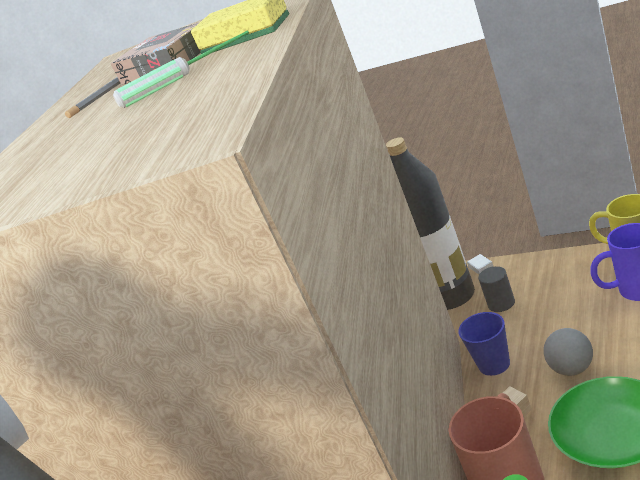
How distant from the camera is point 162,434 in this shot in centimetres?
63.6

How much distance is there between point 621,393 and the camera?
98.4cm

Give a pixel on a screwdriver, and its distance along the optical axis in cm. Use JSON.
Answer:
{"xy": [161, 77], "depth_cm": 71.9}

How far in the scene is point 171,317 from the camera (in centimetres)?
56.7

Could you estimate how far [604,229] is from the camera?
286.4cm

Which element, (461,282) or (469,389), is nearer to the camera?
(469,389)

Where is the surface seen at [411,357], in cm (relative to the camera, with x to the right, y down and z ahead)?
(10.2, 13.0, 82.9)

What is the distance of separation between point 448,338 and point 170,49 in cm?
59.8

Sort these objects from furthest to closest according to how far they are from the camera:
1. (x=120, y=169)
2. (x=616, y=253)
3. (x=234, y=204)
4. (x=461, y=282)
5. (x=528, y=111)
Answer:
(x=528, y=111)
(x=461, y=282)
(x=616, y=253)
(x=120, y=169)
(x=234, y=204)

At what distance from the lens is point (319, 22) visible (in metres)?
0.840

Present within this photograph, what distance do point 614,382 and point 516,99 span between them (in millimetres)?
1854

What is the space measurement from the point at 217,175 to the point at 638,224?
0.839 meters

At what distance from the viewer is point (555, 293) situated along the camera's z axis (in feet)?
4.015

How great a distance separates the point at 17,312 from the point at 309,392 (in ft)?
0.774

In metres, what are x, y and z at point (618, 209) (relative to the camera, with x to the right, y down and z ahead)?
(0.490, -0.050, 1.226)

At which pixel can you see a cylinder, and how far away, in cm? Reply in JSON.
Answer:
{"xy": [496, 289], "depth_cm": 121.3}

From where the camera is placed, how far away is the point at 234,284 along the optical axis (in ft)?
1.785

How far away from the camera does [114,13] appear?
15.245 ft

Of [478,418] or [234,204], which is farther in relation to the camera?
[478,418]
